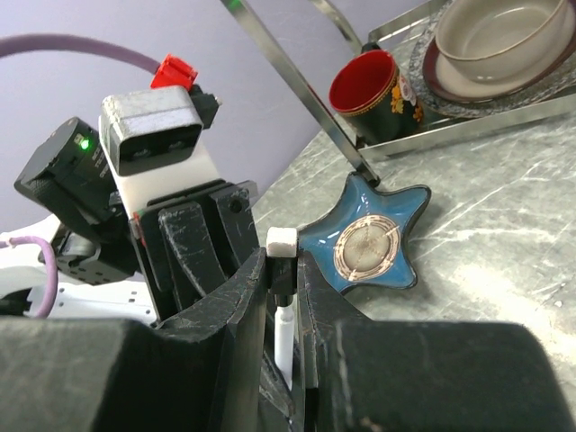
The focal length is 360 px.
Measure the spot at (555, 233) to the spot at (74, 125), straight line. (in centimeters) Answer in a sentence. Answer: Going straight from the spot at (555, 233) to the spot at (74, 125) covers 45.3 centimetres.
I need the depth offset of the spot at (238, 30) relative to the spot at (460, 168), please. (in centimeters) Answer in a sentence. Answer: The camera's distance to the spot at (238, 30) is greater than its distance to the spot at (460, 168) by 12.3 centimetres.
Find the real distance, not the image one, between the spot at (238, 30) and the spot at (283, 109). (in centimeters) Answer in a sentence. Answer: A string stretched from the spot at (238, 30) to the spot at (283, 109) would measure 16.5 centimetres.
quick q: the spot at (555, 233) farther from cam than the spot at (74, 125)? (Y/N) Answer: Y
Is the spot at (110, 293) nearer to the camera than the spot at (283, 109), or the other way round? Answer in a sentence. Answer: Comparing the spot at (283, 109) and the spot at (110, 293), the smaller distance from the camera belongs to the spot at (110, 293).
